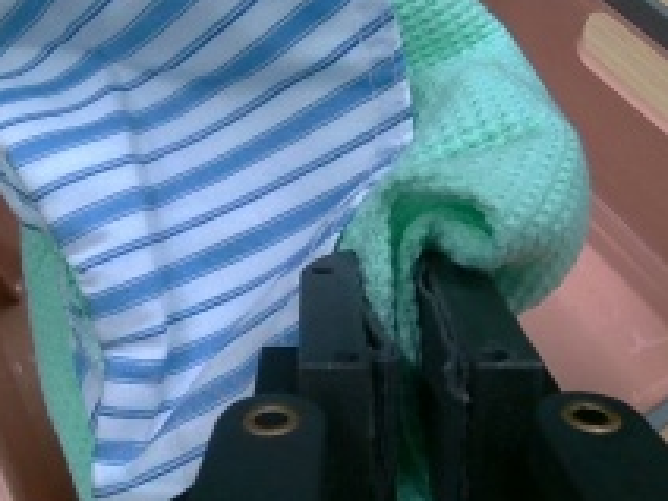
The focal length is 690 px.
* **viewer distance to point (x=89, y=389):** 117 mm
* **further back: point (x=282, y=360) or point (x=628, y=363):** point (x=628, y=363)
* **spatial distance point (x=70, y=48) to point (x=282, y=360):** 72 mm
